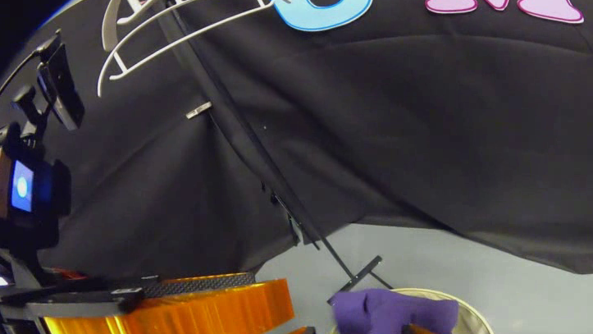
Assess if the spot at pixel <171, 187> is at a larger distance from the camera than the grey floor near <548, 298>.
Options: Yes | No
Yes

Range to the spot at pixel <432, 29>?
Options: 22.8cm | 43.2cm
43.2cm

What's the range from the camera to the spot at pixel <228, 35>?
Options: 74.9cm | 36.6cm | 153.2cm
74.9cm

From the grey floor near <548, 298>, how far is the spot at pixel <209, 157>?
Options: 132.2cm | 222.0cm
132.2cm

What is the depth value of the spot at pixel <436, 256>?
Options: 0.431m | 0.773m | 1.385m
0.773m

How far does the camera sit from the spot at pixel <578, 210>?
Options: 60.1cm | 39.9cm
39.9cm

